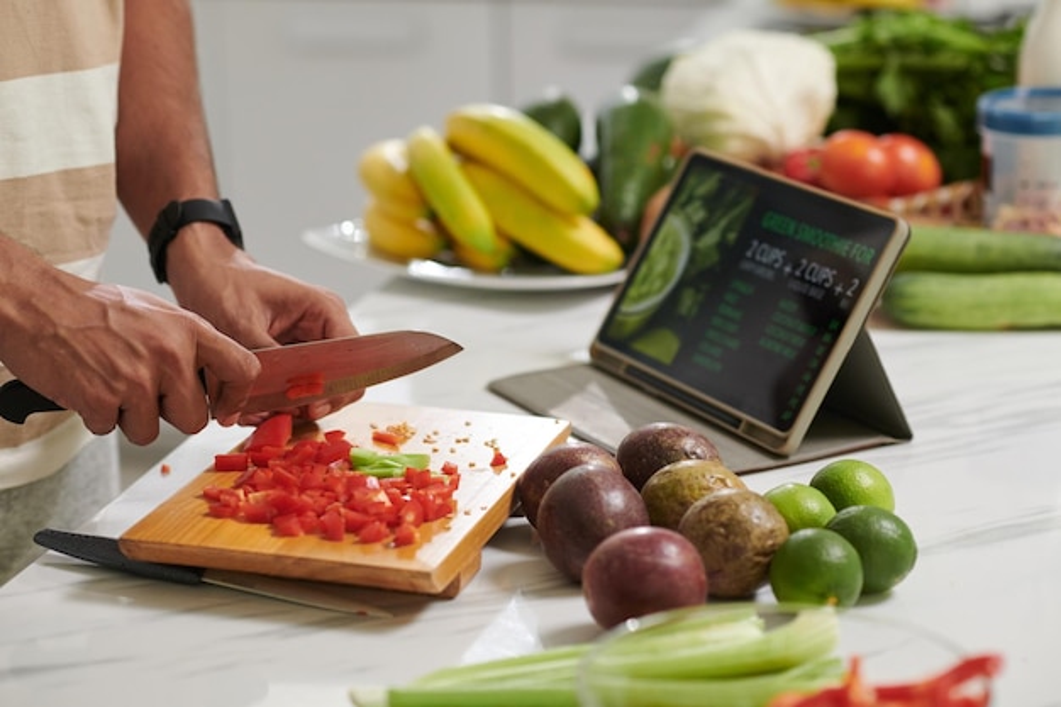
In reality, the tablet is 0.21 meters wide.
In reality, the leafy green vegetable seen at (922, 78) is 0.20 meters wide.
Looking at the tablet and the banana bunch, the one further back is the banana bunch.
